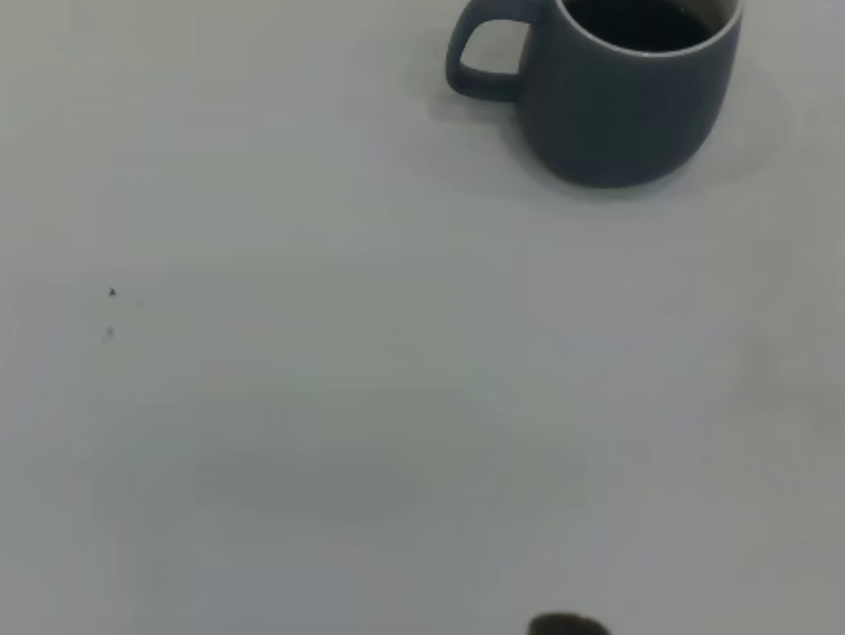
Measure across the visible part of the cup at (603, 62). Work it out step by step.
Actual span ≈ 12.7 cm
Opposite edges: (447, 62), (732, 62)
Apparent span = 732 - 447 = 285 px
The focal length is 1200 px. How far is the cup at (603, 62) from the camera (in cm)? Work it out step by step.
Depth = focal length * actual span / apparent span = 1200 * 12.7 / 285 = 53.5 cm
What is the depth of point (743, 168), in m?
0.566
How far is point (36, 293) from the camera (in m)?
0.543
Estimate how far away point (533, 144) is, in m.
0.565
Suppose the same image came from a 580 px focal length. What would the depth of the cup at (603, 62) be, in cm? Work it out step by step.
Depth = focal length * actual span / apparent span = 580 * 12.7 / 285 = 25.8 cm
